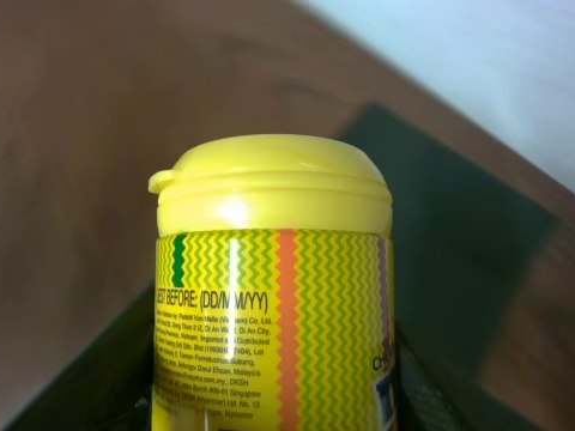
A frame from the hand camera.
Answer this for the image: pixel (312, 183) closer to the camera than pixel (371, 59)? yep
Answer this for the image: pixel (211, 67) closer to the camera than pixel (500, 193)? nope
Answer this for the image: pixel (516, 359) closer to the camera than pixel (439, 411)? nope
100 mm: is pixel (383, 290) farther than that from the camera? nope
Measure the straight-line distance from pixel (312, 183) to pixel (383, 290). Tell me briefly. ~26 mm
